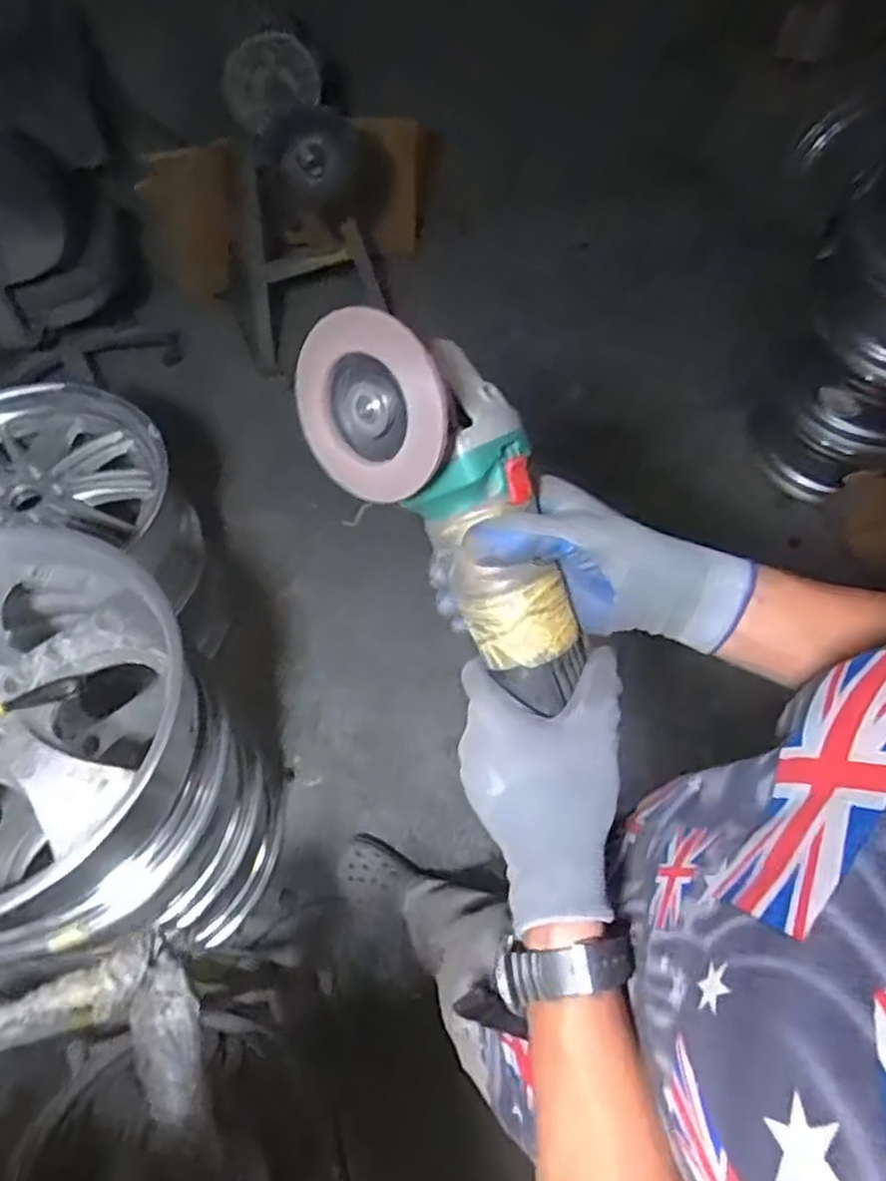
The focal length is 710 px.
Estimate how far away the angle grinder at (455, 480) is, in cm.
41.3
